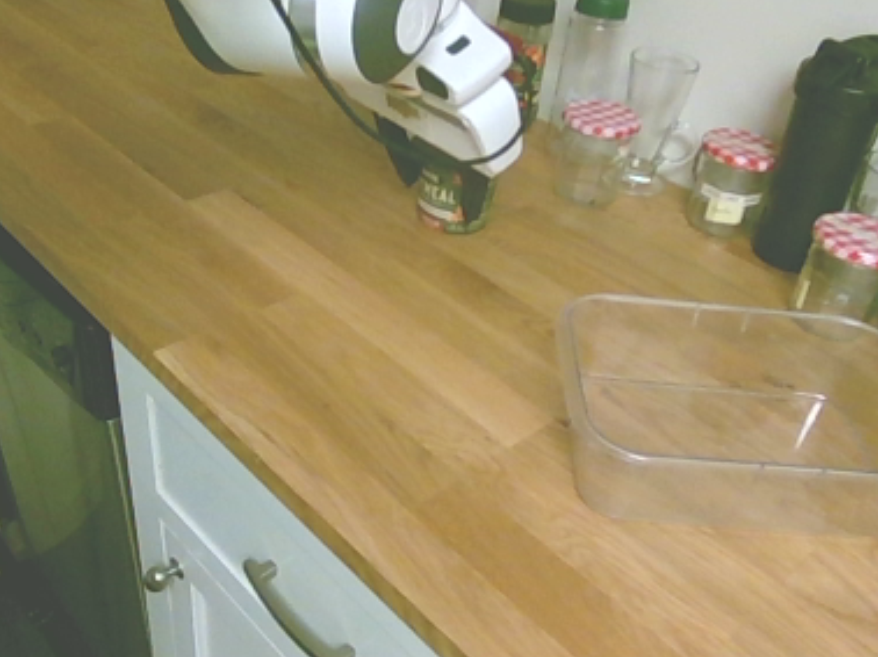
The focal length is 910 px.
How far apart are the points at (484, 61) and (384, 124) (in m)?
0.179
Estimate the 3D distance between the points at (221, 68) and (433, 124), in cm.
19.1
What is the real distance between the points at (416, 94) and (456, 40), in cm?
7.4
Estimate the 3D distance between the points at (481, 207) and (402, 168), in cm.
9.3
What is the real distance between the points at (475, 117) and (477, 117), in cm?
0.2
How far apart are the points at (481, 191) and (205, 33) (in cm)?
29.5
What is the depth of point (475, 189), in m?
0.811
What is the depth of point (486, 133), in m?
0.712
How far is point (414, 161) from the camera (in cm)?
88.7
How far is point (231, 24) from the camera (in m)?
0.612
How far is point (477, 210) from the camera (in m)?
0.842
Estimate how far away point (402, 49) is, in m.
0.605
